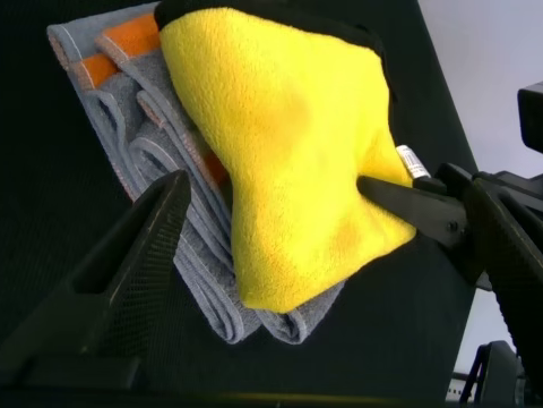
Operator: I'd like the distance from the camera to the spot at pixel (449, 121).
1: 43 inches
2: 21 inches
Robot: 2
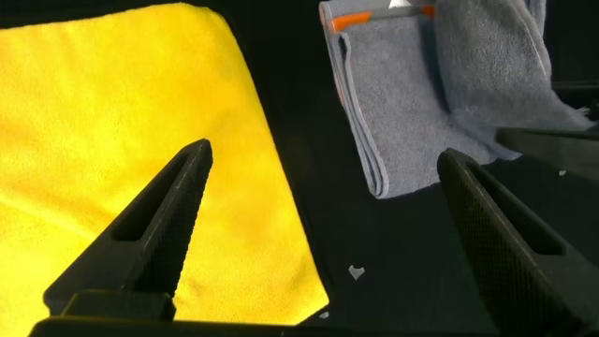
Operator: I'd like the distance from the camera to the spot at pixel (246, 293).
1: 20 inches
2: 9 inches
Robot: 2
